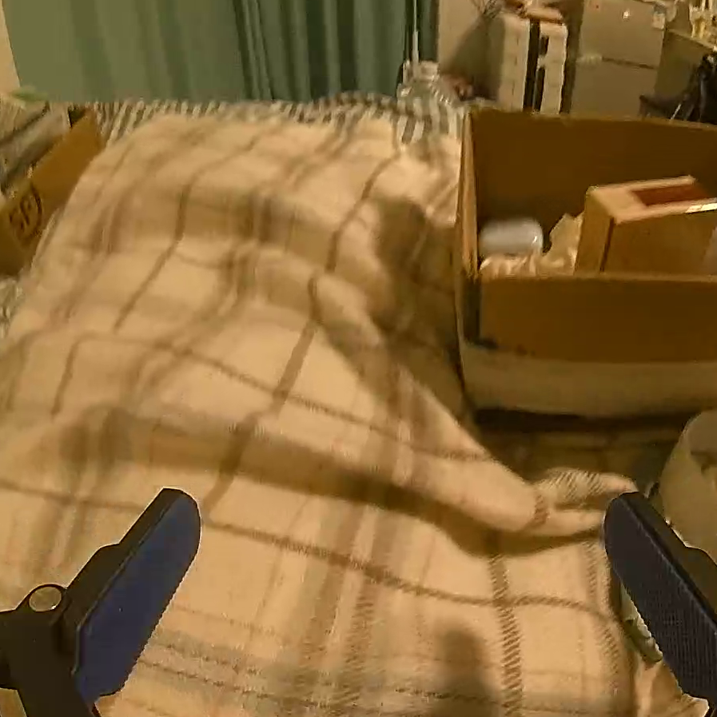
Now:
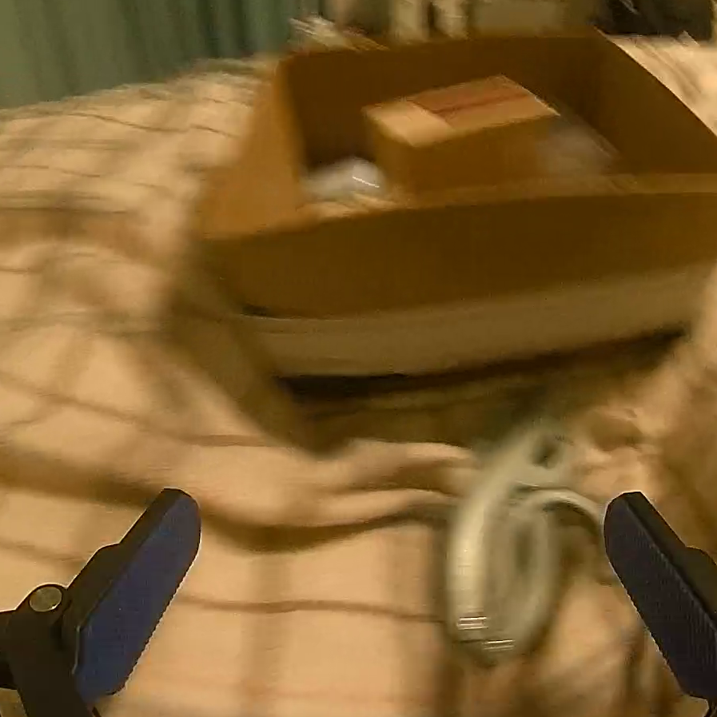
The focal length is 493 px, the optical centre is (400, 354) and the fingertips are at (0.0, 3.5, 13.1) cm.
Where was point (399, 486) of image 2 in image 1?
[592, 508]
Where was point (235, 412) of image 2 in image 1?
[467, 432]
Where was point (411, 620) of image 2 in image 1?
[604, 619]
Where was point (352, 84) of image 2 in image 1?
[531, 149]
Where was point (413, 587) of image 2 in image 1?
[603, 592]
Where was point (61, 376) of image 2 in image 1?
[283, 374]
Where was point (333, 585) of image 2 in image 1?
[553, 586]
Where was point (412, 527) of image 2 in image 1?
[597, 544]
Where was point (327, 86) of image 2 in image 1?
[507, 147]
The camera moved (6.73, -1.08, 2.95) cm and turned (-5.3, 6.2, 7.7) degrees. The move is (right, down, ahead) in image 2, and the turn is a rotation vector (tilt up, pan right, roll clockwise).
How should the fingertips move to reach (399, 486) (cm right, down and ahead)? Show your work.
In image 1: (592, 508)
Lens distortion: too large to triangulate
Depth ≈ 17.7 cm
Right of the camera ≈ -0.1 cm
Down from the camera ≈ 4.9 cm
From the fingertips = (right, down, depth) - fingertips = (-0.1, 4.9, 17.7) - (0.0, 3.5, 13.1) = (-0.1, 1.4, 4.6) cm
Between the fingers? no
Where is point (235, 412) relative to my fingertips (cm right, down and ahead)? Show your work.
In image 1: (467, 432)
Lens distortion: small
Without the rotation = (467, 432) rotated by (5.3, -6.2, -7.7) degrees = (420, 379)
Disparity in x = 420 - 235 = 185 px
Pixels from centre = 420 - 400 = 20 px
Depth = (focal length × move right - pixels from centre × move ahead) / disparity = (493 × 6.73 - 20 × 2.95) / 185 = (3317.89 - 59) / 185 = 3258.89 / 185 = 17.6 cm
Right of the camera ≈ -6.2 cm
Down from the camera ≈ 2.2 cm
From the fingertips = (right, down, depth) - fingertips = (-6.2, 2.2, 17.6) - (0.0, 3.5, 13.1) = (-6.2, -1.3, 4.5) cm
Between the fingers? no
